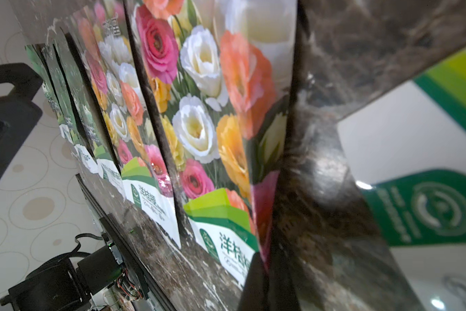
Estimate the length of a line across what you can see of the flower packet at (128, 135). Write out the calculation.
True size ≈ 17.6 cm
Opposite edges: (93, 5), (150, 217)
Size in the image = √((150 - 93)² + (217 - 5)²) = 220 px
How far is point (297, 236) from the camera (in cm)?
9.5
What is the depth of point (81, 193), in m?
0.652
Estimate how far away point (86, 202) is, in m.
0.648
